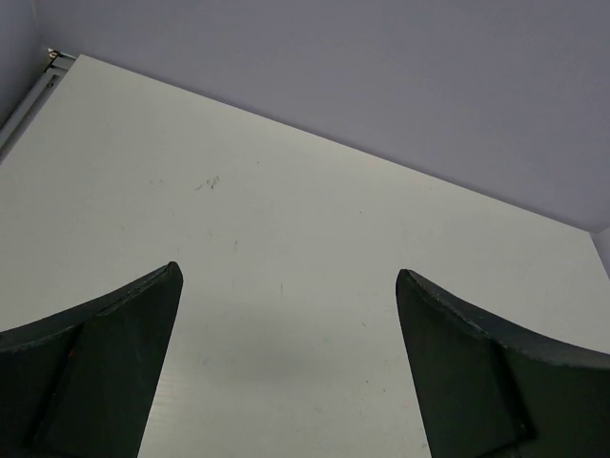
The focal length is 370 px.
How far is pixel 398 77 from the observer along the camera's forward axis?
58.4 centimetres

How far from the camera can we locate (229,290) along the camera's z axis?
0.471 m

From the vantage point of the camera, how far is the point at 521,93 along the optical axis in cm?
59.1

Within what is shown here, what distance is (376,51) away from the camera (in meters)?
0.550

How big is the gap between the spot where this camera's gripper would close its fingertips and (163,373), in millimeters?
317

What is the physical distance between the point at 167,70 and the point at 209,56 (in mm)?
78

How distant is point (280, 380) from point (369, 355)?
0.129 m

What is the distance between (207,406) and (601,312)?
766mm

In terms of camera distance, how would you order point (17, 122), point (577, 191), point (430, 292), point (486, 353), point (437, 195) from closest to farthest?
point (486, 353), point (430, 292), point (17, 122), point (437, 195), point (577, 191)

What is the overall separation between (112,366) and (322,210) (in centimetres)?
51.1

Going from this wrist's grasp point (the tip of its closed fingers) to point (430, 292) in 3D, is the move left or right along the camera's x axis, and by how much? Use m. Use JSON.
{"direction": "right", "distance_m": 0.045}

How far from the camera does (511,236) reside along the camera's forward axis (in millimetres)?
745

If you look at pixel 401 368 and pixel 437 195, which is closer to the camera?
pixel 401 368

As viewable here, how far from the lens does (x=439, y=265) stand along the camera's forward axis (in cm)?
63.1

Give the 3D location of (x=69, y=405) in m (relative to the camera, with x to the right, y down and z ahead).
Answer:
(-0.051, 0.038, 0.080)

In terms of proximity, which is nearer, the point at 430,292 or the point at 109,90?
the point at 430,292

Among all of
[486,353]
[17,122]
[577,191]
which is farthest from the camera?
[577,191]

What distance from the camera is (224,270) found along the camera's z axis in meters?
0.483

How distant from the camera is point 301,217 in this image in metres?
0.574

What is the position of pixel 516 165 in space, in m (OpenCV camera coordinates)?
(0.413, -0.128, 0.720)

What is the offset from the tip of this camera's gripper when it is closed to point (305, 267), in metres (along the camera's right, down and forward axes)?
(0.008, 0.033, 0.381)

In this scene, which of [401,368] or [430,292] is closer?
[430,292]

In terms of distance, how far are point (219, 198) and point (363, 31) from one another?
0.315 metres

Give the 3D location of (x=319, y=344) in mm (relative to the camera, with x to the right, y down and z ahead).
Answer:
(21, 146, 479)

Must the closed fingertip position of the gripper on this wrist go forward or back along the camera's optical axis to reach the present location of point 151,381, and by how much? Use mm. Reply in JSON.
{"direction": "back", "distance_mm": 27}

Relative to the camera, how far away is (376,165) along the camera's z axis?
702 millimetres

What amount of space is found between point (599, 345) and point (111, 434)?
33.25 inches
